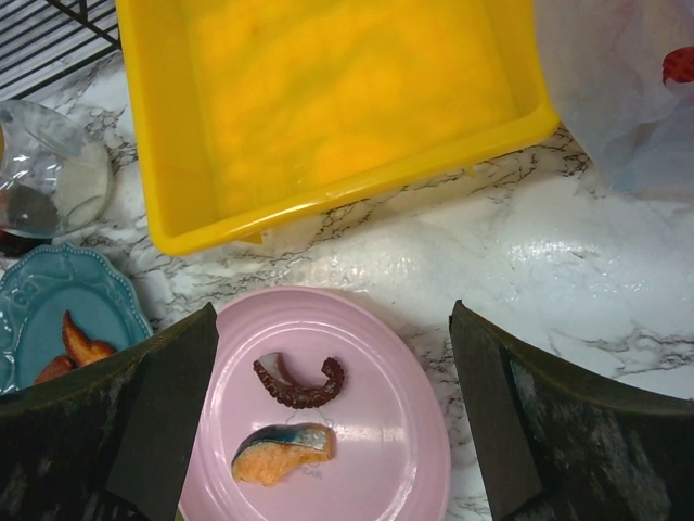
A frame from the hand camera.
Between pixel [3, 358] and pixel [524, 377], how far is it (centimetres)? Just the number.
45.7
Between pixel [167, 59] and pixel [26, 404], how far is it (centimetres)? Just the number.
31.0
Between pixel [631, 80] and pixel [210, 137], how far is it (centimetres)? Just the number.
27.8
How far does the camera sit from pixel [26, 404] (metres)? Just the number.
0.071
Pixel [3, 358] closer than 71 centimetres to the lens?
yes
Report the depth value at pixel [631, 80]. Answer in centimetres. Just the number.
15.5
